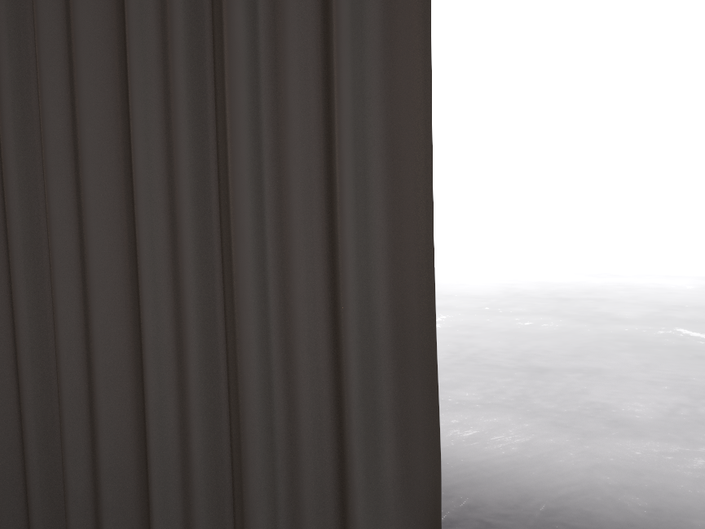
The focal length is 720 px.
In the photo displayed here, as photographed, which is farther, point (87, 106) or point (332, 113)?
point (87, 106)

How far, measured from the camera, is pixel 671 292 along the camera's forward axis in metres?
5.97

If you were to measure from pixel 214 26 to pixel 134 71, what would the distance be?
9cm

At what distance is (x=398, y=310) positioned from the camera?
653 millimetres

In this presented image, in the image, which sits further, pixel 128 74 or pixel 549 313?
pixel 549 313

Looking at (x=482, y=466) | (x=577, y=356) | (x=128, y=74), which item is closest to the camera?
(x=128, y=74)

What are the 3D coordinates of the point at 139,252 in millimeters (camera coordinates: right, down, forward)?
(-217, -12, 728)

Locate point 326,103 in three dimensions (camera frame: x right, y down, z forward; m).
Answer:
(-0.02, -0.15, 0.66)

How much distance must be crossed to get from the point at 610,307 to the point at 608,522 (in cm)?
344

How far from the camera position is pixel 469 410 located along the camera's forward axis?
3122 millimetres

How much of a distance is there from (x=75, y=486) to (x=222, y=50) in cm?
50

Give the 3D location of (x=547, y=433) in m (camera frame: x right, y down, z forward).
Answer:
(0.76, 0.66, 2.85)

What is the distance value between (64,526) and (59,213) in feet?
1.25

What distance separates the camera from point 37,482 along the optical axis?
0.83 m

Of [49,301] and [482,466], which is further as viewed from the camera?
[482,466]

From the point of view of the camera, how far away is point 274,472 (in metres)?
0.72

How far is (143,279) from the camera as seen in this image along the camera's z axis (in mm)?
731

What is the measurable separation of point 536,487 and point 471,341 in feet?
6.54

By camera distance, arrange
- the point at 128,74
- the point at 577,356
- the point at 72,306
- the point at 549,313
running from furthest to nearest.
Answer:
1. the point at 549,313
2. the point at 577,356
3. the point at 72,306
4. the point at 128,74

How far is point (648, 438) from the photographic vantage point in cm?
279

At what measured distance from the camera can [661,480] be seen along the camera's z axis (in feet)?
7.94

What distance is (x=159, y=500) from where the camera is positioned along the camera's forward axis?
76 centimetres

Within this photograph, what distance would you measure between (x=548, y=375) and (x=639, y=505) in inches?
55.4
